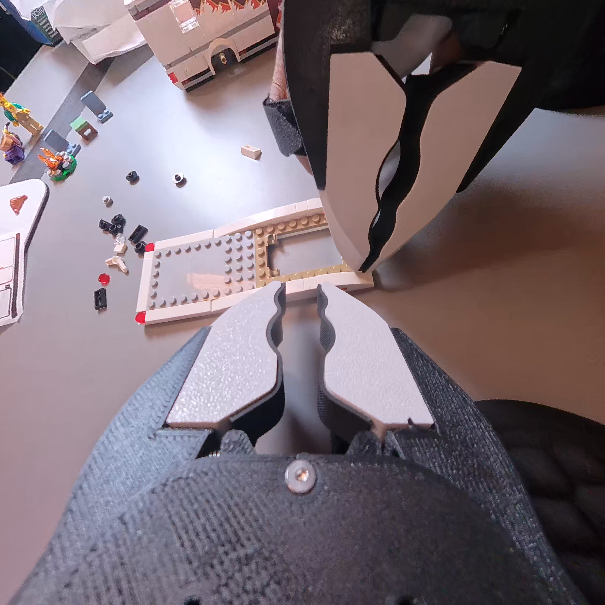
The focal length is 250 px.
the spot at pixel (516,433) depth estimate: 10.1 cm.
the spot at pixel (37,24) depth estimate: 36.3 cm.
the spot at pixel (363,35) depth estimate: 7.3 cm.
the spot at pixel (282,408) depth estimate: 7.9 cm.
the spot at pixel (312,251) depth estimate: 17.1 cm.
